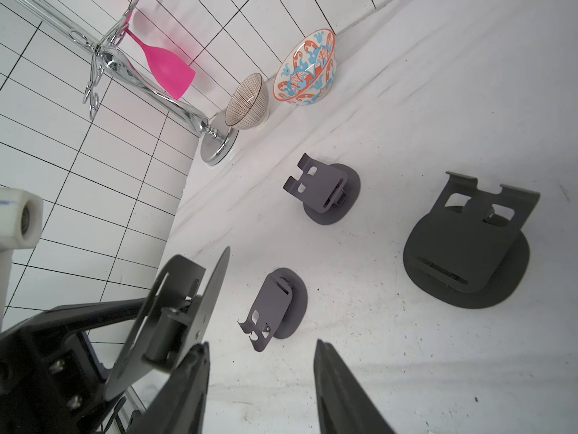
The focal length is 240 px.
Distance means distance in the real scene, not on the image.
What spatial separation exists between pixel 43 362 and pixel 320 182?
0.30m

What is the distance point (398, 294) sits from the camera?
0.25 meters

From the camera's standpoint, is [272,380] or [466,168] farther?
[272,380]

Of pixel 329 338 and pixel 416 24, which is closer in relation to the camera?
pixel 329 338

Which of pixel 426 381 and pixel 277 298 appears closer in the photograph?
pixel 426 381

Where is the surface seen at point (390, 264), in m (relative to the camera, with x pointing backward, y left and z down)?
(-0.265, -0.103, 0.046)

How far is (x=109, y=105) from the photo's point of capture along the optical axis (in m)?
0.63

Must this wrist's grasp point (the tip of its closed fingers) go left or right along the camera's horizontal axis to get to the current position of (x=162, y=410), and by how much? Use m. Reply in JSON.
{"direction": "left", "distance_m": 0.022}

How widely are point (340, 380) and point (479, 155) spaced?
0.26 metres

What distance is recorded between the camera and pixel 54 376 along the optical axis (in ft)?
0.36

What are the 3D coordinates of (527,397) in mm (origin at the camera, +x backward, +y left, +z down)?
(-183, -158, 112)

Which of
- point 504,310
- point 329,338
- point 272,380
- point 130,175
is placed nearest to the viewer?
point 504,310

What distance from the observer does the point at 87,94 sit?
428 millimetres

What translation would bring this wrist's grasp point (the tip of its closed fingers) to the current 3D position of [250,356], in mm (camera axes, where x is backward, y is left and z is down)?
(-241, 45, 132)

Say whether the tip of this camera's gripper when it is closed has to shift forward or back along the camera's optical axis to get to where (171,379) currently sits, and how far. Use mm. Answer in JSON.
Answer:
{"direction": "back", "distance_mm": 26}

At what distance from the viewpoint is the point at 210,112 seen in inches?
30.09

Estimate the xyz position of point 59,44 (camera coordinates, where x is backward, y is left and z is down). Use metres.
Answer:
(-0.554, 0.588, -0.412)

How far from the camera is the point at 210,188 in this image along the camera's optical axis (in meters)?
0.59

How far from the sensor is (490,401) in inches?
7.54

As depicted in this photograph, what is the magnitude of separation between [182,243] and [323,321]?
426mm

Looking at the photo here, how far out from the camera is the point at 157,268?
69.7cm

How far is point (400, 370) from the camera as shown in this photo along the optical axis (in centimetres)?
22.9

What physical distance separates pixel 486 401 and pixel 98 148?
0.83 meters

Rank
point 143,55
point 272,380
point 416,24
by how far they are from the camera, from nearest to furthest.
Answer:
point 272,380 → point 416,24 → point 143,55

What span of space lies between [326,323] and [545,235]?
19.6 cm

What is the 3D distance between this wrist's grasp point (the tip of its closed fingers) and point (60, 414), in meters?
0.11

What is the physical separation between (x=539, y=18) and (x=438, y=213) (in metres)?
0.20
